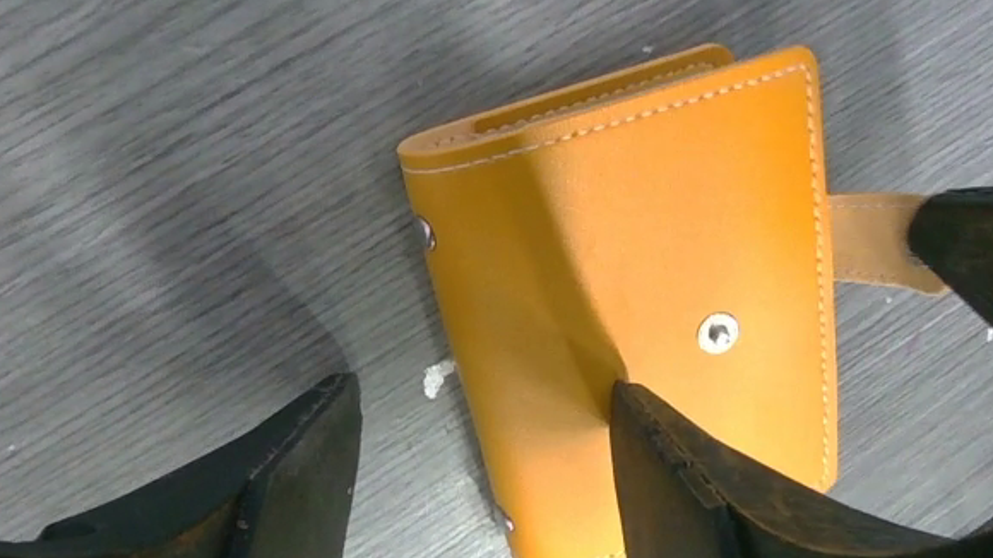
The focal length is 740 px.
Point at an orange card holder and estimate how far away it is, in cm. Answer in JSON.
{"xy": [642, 233], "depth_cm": 13.9}
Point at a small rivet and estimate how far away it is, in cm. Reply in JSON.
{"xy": [719, 326], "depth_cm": 15.1}
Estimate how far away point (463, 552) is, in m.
0.183
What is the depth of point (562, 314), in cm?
14.2
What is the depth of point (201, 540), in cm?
7.0
